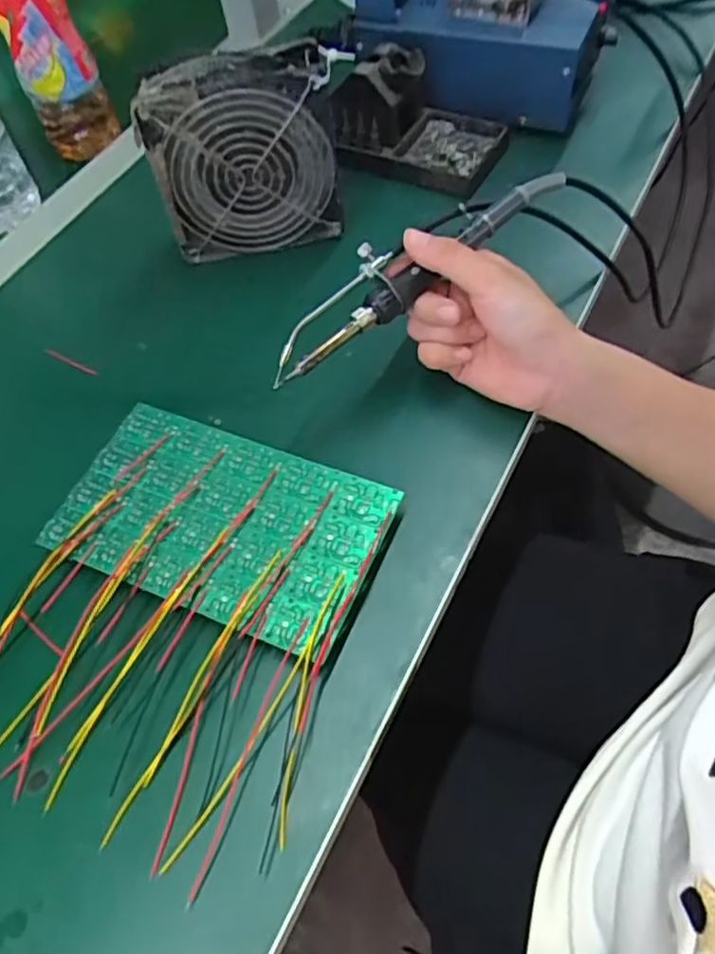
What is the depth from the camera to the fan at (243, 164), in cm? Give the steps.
Opposite edges: (243, 50), (243, 255)
True span parallel to the image plane ~ 13.9 cm
Span in pixels = 255 - 50 = 205 px
Focal length ~ 690 px
Distance from the camera = focal length * true span / span in pixels = 690 * 13.9 / 205 = 46.8 cm
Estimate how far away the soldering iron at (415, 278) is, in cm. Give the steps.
Opposite edges: (283, 352), (565, 179)
True span parallel to the image plane ~ 18.7 cm
Span in pixels = sqrt((565 - 283)**2 + (352 - 179)**2) = 331 px
Distance from the camera = focal length * true span / span in pixels = 690 * 18.7 / 331 = 39.0 cm
